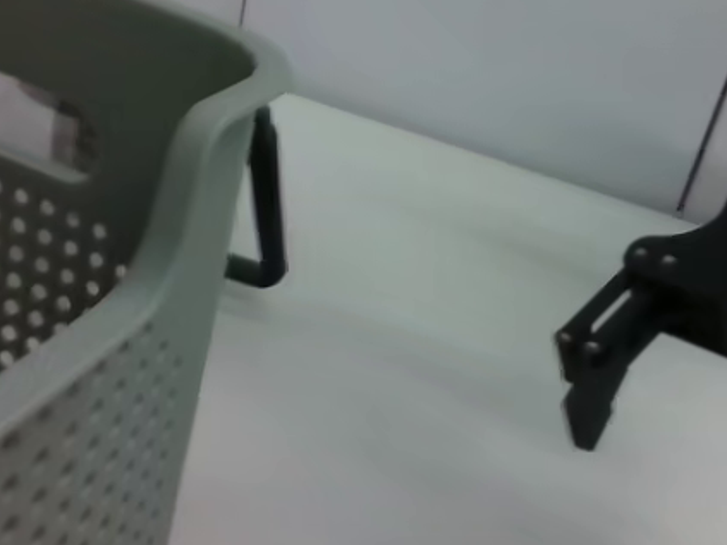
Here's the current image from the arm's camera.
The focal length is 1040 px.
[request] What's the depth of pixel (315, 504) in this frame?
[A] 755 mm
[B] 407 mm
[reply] B
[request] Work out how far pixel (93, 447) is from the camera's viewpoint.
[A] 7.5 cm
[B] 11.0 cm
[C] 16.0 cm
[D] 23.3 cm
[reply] D
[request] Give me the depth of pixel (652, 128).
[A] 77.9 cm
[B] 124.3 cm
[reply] A
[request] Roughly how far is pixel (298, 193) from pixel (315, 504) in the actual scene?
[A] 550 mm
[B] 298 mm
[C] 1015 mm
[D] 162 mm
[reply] B
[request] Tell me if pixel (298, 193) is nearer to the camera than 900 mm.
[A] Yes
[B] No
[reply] A
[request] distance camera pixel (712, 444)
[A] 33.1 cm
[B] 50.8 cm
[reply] B
